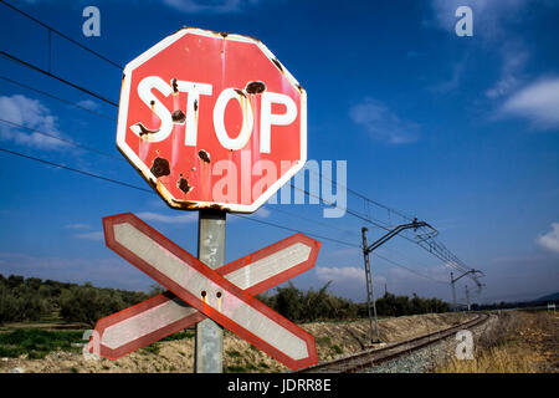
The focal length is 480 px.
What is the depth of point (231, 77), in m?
2.756
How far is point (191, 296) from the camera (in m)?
2.228
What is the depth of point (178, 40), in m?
2.723
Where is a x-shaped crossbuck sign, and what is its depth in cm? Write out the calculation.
Pixel: (206, 295)
Endpoints: (99, 320), (311, 335)
Span in pixels = √((311 − 99)² + (335 − 320)²) = 213 px
True span ≈ 100.0 cm
Depth = focal length × true span / span in pixels = 480 × 100.0 / 213 = 225.4 cm
